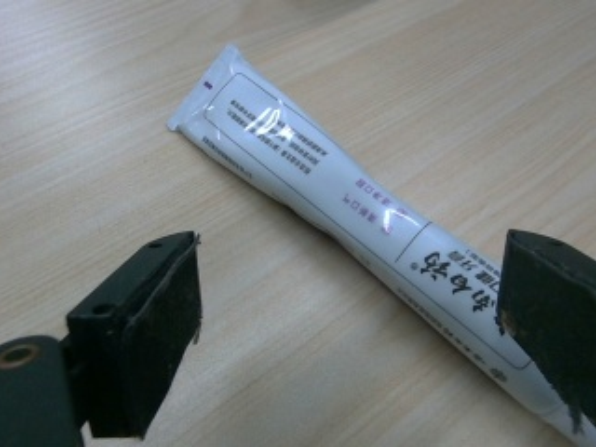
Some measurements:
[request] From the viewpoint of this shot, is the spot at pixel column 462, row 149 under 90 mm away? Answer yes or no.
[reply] no
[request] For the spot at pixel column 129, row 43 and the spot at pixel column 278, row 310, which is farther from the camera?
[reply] the spot at pixel column 129, row 43
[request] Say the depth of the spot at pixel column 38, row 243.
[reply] 155 mm
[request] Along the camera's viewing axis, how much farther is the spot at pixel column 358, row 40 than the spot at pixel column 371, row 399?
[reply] 99 mm
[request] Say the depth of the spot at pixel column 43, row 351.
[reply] 64 mm
